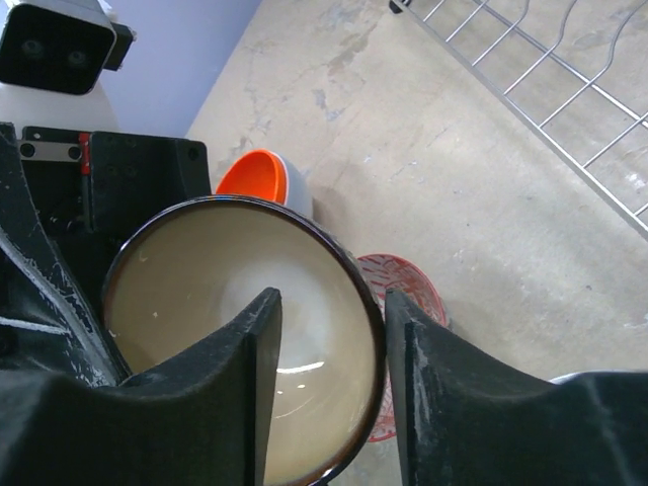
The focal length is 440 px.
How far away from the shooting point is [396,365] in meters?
0.111

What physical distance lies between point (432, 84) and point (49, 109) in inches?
11.59

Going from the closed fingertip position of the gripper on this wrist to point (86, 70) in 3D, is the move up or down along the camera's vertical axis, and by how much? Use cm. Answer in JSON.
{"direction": "up", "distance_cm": 9.9}

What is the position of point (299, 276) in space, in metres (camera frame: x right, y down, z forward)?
(-0.009, 0.012, 0.158)

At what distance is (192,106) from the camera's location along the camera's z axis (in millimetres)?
750

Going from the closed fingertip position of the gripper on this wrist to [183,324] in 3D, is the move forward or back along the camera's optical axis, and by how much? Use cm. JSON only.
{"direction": "forward", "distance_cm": 2.2}

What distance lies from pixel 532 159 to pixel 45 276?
0.950 feet

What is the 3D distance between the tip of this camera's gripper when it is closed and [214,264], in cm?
4.8

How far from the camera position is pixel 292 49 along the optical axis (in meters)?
0.573

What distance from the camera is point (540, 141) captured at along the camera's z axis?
299mm

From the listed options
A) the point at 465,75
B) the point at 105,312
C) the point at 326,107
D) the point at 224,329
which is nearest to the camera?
the point at 224,329

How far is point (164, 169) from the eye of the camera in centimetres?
24.3

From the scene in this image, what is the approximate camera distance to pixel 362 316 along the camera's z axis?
0.144 meters

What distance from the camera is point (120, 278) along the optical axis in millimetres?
163

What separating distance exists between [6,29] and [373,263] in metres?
0.225

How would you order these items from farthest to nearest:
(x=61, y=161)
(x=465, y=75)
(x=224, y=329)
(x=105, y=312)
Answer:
(x=465, y=75) > (x=61, y=161) > (x=105, y=312) > (x=224, y=329)

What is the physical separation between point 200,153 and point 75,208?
0.230 ft

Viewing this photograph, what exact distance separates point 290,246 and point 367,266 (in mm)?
157

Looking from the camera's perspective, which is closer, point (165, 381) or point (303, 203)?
point (165, 381)

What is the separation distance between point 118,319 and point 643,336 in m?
0.253

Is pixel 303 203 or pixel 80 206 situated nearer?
pixel 80 206

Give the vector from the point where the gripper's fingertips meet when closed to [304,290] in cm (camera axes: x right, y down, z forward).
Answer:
(-1.0, -0.1, 0.9)

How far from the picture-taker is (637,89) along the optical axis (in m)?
0.265

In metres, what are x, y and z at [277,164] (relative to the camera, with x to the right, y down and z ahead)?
(-0.040, -0.068, 0.385)

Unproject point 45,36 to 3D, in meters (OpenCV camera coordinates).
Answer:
(-0.118, -0.088, 0.190)

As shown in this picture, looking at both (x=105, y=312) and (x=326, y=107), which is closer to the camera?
(x=105, y=312)

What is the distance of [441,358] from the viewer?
84 millimetres
